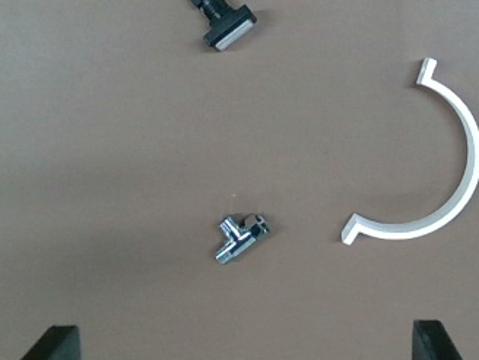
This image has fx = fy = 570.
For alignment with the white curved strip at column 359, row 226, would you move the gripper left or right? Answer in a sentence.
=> The white curved strip at column 359, row 226 is positioned to the gripper's right.
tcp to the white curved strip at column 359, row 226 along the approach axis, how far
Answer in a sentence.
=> The fingertips would draw level with the white curved strip at column 359, row 226 after a forward move of 15.0 inches.
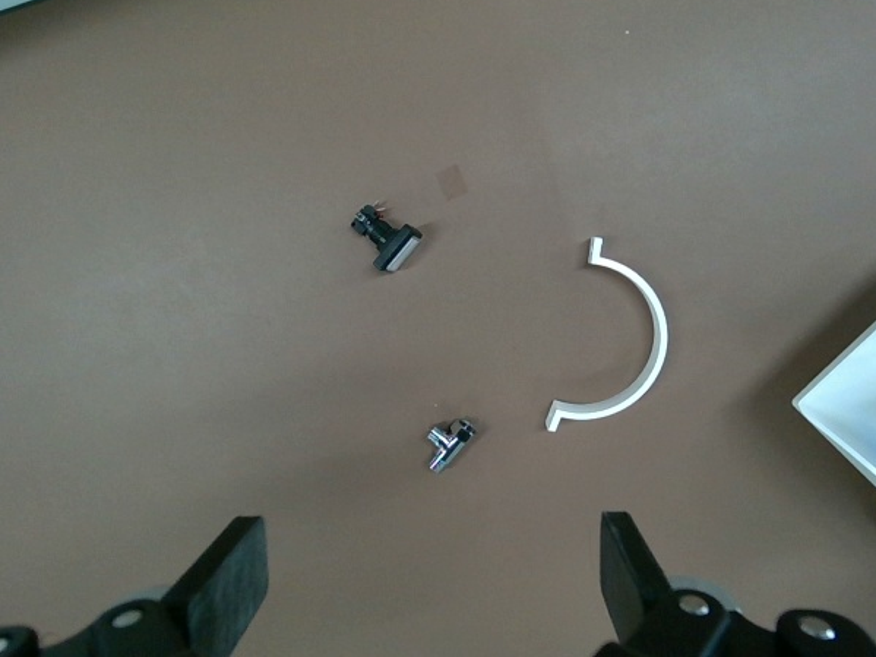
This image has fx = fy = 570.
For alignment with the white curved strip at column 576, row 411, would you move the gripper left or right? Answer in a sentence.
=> The white curved strip at column 576, row 411 is positioned to the gripper's right.
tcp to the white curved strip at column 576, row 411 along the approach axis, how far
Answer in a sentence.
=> The fingertips would draw level with the white curved strip at column 576, row 411 after a forward move of 15.4 inches.
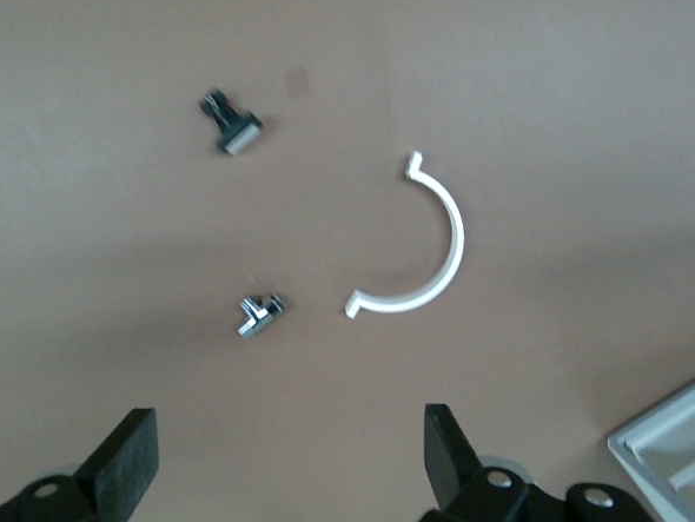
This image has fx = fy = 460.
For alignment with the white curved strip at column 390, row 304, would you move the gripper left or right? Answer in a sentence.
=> The white curved strip at column 390, row 304 is positioned to the gripper's right.
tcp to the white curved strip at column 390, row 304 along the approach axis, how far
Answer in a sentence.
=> The fingertips would draw level with the white curved strip at column 390, row 304 after a forward move of 13.9 inches.
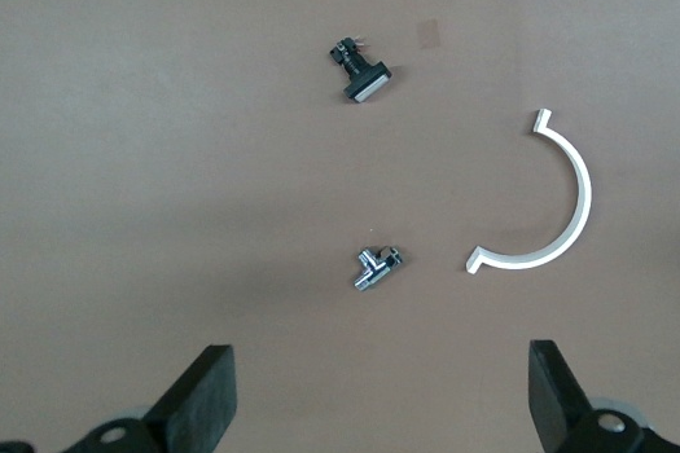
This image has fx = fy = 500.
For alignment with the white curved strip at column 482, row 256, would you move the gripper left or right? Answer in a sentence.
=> The white curved strip at column 482, row 256 is positioned to the gripper's right.
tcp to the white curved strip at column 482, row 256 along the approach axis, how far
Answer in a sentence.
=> The fingertips would draw level with the white curved strip at column 482, row 256 after a forward move of 15.0 inches.
